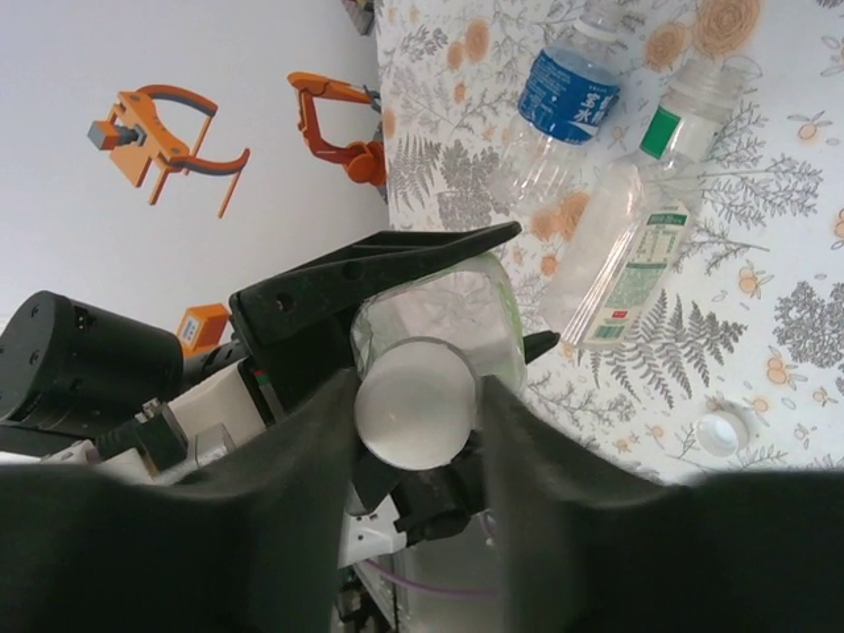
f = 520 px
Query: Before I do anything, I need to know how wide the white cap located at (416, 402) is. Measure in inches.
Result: 1.2 inches.
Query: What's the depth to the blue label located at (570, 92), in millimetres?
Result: 361 millimetres.
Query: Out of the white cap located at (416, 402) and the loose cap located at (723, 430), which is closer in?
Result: The white cap.
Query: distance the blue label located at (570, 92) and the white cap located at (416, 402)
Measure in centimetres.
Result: 30.6 centimetres.
